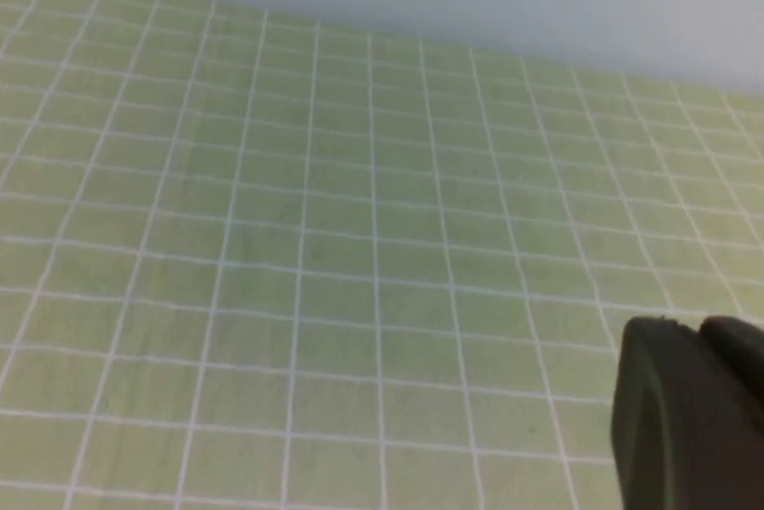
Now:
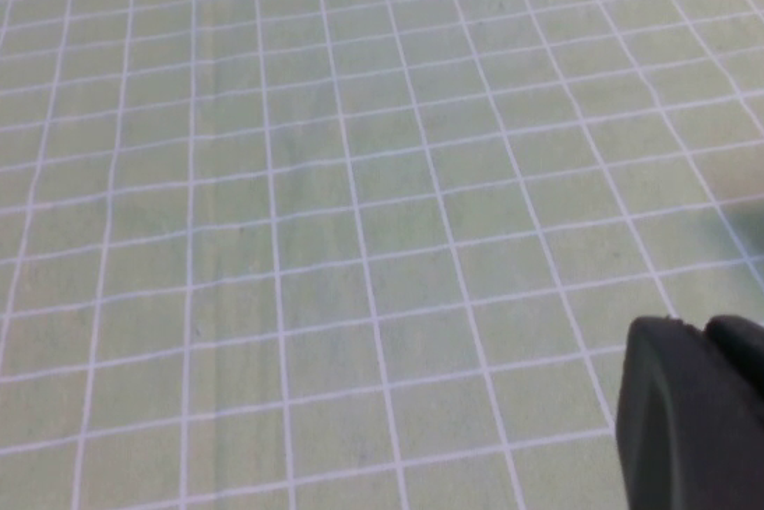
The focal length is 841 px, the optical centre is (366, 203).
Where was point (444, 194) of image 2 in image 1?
[383, 329]
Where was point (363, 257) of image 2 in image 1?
[292, 370]
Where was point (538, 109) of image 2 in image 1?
[488, 273]
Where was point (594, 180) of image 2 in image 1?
[525, 354]
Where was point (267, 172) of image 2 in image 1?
[218, 262]
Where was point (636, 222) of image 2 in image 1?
[556, 404]
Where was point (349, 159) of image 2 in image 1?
[301, 272]
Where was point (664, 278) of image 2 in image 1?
[572, 464]
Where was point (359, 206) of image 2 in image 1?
[300, 319]
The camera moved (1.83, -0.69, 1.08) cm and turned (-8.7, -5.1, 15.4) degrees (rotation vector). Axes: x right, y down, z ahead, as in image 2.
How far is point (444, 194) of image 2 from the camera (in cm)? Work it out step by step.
Same point in image 1: (383, 329)
Lens distortion: small
With the camera's turn undone = (383, 329) rotated by (8.7, 5.1, -15.4) degrees = (473, 183)
Shift in x = 473 - 444 = 29 px
Pixels from centre = 473 - 366 = 107 px
Depth = (focal length * move right - pixels from centre * move ahead) / shift = (841 * 1.83 - 107 * 1.08) / 29 = (1539.03 - 115.56) / 29 = 1423.47 / 29 = 49.1 cm
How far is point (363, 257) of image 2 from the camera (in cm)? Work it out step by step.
Same point in image 1: (292, 370)
Lens distortion: small
With the camera's turn undone = (292, 370) rotated by (8.7, 5.1, -15.4) degrees = (396, 245)
Shift in x = 396 - 363 = 33 px
Pixels from centre = 396 - 366 = 30 px
Depth = (focal length * move right - pixels from centre * move ahead) / shift = (841 * 1.83 - 30 * 1.08) / 33 = (1539.03 - 32.4) / 33 = 1506.63 / 33 = 45.7 cm
